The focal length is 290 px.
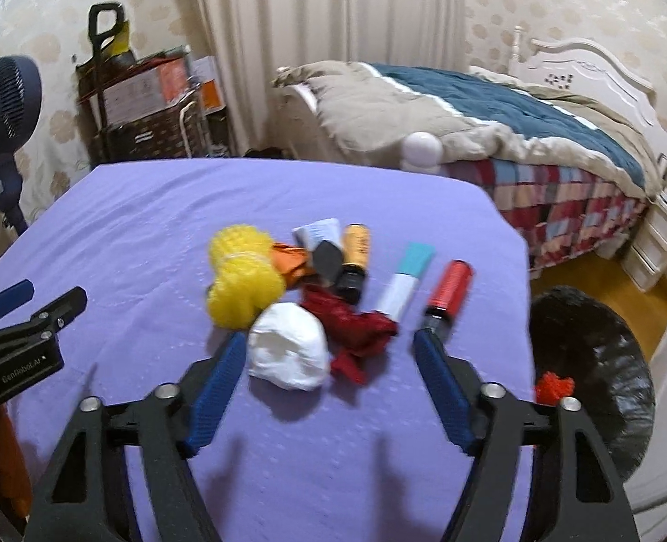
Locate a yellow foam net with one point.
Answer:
(242, 276)

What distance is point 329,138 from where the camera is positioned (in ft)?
1.762

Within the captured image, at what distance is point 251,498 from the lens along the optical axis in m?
0.113

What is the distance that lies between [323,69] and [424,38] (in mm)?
1415

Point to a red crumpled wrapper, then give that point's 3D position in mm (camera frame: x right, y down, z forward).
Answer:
(355, 328), at (13, 33, 166)

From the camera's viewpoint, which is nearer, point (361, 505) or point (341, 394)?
point (361, 505)

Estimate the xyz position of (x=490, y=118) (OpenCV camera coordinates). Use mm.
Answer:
(323, -308, 466)

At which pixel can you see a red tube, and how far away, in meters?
(448,286), 0.189 meters

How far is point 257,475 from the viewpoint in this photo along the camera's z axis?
123 mm

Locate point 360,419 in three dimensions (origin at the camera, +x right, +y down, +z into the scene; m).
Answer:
(0.015, 0.084, 0.147)

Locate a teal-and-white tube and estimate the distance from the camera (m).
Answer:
[406,281], 0.210 m

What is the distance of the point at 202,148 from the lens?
1.300 m

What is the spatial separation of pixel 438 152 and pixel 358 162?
14.9cm

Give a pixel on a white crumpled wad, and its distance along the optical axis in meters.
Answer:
(289, 354), 0.147 meters

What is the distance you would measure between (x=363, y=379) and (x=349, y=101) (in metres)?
0.605

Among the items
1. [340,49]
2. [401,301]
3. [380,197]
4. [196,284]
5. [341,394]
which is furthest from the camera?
[340,49]

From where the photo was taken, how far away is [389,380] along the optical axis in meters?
0.164

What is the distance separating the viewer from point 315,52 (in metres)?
1.506

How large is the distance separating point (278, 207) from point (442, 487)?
295mm

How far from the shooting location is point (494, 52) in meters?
1.666

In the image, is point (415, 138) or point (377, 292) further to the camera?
point (415, 138)

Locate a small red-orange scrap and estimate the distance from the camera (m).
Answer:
(554, 386), 0.279 m

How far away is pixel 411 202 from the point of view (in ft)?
1.002
